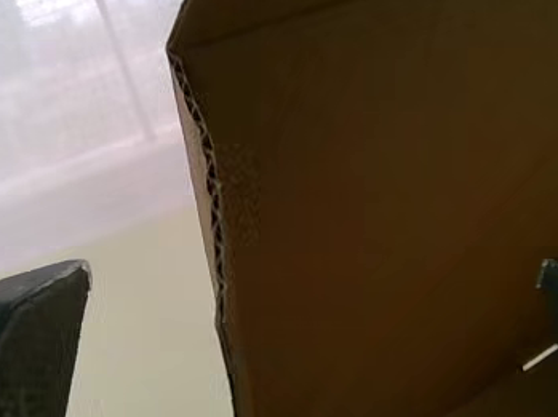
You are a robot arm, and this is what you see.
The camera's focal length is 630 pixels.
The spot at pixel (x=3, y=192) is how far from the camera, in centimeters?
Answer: 70.7 cm
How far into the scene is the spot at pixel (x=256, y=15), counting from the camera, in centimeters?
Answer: 8.5 cm
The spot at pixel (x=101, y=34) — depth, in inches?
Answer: 27.4 in
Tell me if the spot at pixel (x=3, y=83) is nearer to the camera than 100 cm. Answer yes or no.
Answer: yes
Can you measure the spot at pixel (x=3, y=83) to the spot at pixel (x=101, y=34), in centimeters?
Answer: 11.7 cm
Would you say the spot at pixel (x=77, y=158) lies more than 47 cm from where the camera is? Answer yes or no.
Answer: yes
